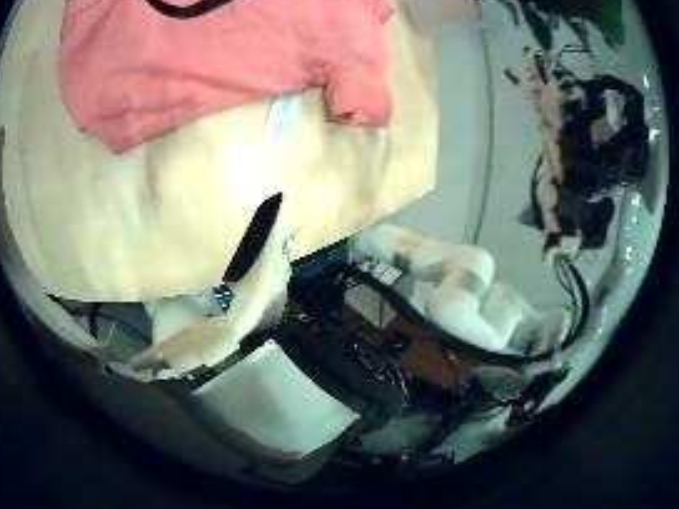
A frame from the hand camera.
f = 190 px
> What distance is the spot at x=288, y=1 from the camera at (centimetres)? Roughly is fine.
The spot at x=288, y=1 sits about 9 centimetres away.
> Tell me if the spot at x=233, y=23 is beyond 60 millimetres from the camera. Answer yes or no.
yes
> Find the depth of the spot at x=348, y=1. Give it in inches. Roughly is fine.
Roughly 5 inches from the viewpoint.
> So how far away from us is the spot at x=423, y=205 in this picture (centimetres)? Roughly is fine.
Looks like 119 centimetres.
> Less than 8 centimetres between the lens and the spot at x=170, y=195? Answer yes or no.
no
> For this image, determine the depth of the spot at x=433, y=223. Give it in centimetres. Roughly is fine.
About 121 centimetres.
